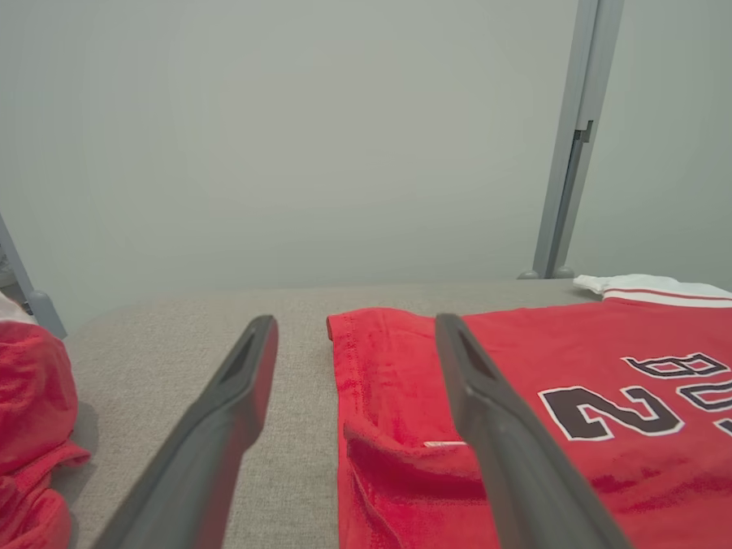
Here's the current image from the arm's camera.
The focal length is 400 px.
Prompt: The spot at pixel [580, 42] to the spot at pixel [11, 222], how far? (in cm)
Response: Approximately 99.7 cm.

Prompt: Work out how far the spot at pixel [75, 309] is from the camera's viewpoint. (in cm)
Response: Approximately 78.3 cm.

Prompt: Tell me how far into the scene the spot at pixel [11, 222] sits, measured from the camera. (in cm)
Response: Approximately 70.3 cm.

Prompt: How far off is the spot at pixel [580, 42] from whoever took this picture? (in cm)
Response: Approximately 59.9 cm.

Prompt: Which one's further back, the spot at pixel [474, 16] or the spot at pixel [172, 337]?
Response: The spot at pixel [474, 16].

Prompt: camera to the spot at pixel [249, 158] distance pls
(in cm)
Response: Approximately 66.3 cm.

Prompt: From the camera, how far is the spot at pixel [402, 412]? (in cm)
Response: Approximately 24.0 cm.

